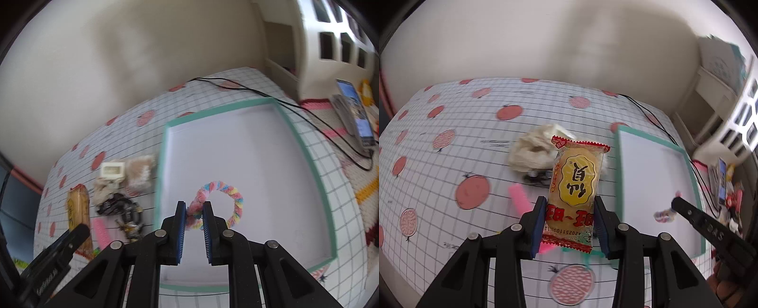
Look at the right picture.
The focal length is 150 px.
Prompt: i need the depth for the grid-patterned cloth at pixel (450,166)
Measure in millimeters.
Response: 223 millimeters

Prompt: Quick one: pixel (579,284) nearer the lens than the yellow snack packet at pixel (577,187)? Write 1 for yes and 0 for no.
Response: 0

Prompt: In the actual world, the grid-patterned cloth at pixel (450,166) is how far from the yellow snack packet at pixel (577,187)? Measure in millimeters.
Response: 268 millimeters

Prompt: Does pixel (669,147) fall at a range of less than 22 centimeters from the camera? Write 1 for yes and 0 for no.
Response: 0

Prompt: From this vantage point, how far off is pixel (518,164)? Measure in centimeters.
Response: 22.5 centimeters

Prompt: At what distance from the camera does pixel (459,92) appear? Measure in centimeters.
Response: 37.7 centimeters

